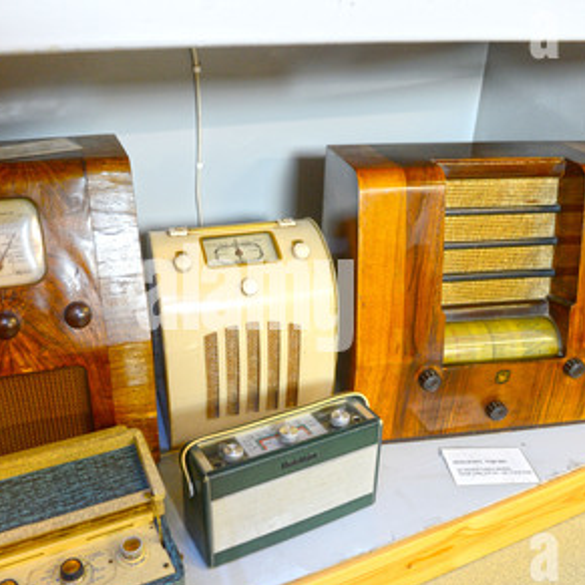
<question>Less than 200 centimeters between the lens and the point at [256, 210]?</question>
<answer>Yes.</answer>
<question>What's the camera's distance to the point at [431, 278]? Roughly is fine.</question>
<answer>About 113 centimeters.</answer>
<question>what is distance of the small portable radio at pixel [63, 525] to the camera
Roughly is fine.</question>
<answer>About 89 centimeters.</answer>
